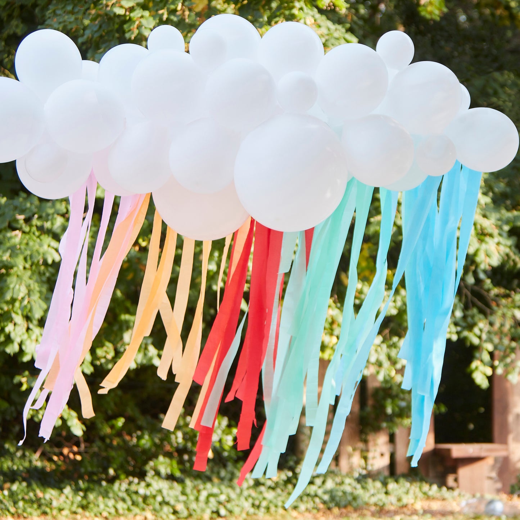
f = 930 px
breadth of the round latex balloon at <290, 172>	1 foot
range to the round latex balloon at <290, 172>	7 feet
